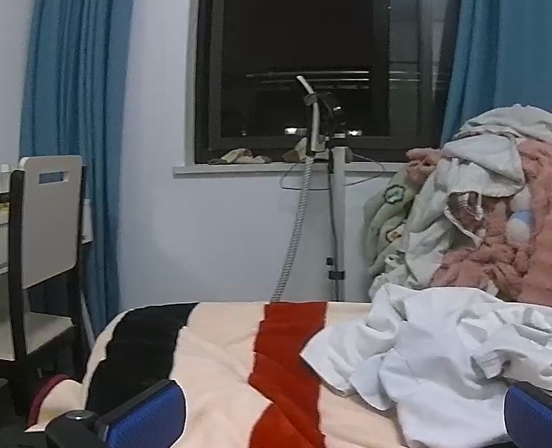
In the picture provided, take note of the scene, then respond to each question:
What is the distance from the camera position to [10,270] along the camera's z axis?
1.184 m

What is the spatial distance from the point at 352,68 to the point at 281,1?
16.43 inches

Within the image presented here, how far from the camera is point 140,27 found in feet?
6.297

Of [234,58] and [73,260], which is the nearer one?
[73,260]

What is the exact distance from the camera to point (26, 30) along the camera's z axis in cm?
184.0

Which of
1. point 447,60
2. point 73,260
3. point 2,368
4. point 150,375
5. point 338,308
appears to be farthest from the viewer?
point 447,60

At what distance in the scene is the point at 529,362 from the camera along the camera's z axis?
1.595 ft

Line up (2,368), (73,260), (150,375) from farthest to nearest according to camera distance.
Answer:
(73,260)
(2,368)
(150,375)

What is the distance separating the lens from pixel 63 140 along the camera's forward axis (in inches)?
74.08

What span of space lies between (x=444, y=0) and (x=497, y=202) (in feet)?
3.346

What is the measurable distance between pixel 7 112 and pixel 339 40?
138.9 cm

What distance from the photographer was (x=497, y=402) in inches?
18.06

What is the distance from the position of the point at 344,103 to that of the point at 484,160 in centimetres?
78.2

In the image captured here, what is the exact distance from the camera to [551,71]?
1606 mm

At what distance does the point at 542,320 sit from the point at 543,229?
0.652 metres

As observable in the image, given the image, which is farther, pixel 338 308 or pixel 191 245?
pixel 191 245

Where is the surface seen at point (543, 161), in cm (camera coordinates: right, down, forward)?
(72.5, -18.7, 121.3)

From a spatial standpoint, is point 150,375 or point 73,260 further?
point 73,260

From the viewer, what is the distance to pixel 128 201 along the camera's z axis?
1.999 m

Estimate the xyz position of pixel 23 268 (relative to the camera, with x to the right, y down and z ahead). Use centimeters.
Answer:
(-68.4, 10.3, 120.9)

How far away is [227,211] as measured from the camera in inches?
76.46

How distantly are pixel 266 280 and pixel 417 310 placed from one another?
135.9 cm

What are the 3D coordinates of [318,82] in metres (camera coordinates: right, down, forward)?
(0.161, -0.581, 1.968)
